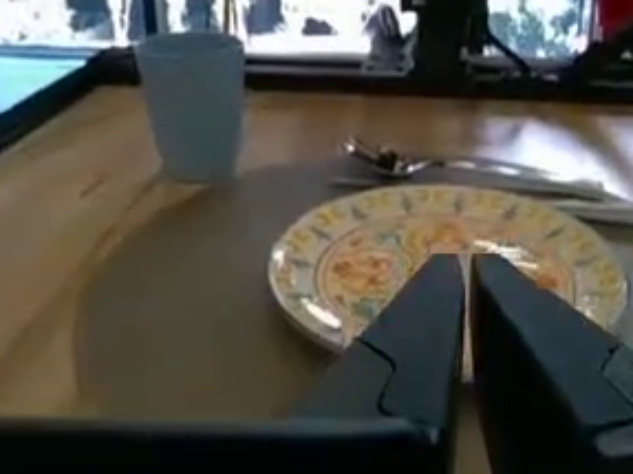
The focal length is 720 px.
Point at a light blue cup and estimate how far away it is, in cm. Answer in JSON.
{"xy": [190, 60], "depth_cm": 51.5}
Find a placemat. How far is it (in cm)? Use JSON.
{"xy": [197, 353], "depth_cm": 35.8}
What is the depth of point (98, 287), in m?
0.411
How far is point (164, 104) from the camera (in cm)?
52.5
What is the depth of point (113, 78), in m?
0.788
